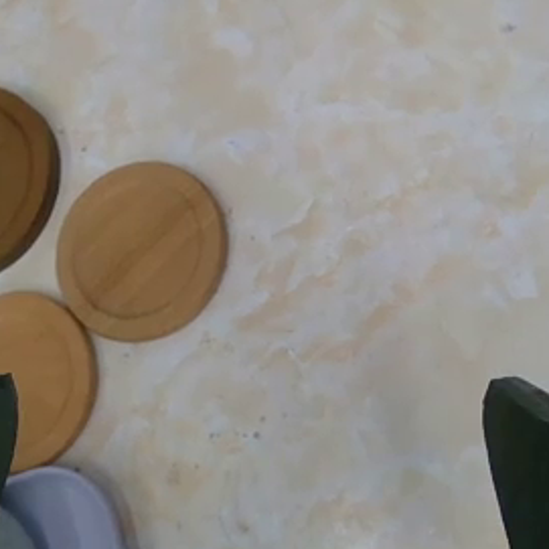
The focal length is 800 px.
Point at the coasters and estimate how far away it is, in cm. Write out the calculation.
Pixel: (142, 248)
Edges: (141, 163), (141, 341)
Apparent size = 341 - 163 = 178 px
True size: about 8.9 cm
Depth = focal length * true size / apparent size = 800 * 8.9 / 178 = 40.0 cm
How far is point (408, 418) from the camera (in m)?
0.339
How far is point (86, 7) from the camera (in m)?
0.437
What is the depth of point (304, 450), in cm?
34.8
